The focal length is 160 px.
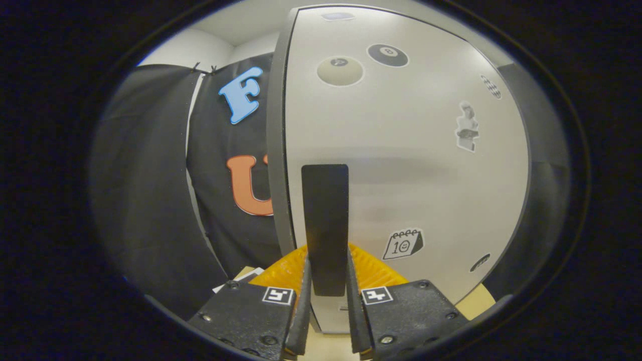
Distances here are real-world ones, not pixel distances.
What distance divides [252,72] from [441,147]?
3.350ft

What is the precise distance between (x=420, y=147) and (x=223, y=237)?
95.6 centimetres

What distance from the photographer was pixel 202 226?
27.51 inches

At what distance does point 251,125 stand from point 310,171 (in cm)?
73.6

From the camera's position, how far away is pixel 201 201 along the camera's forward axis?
69.2 centimetres

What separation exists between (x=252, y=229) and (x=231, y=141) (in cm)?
51.1

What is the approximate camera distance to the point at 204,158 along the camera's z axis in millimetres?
676

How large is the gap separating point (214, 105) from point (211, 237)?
89.9 centimetres

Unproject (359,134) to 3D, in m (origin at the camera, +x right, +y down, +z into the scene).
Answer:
(0.033, -0.054, 0.150)

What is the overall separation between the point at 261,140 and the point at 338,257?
705 mm

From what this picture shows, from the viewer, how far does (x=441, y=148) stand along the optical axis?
0.468 ft

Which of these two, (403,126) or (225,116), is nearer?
(403,126)

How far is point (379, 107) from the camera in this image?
14.3 cm

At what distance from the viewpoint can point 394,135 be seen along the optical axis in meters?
0.147

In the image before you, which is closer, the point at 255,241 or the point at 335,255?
the point at 335,255

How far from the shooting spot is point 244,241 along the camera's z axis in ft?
2.280

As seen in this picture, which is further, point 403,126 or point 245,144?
point 245,144

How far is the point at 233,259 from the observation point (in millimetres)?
726

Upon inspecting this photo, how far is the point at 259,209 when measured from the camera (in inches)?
26.45

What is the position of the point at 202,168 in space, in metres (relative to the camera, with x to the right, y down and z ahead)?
(-0.664, -0.087, 0.678)

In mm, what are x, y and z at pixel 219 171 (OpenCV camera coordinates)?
(-532, -61, 685)
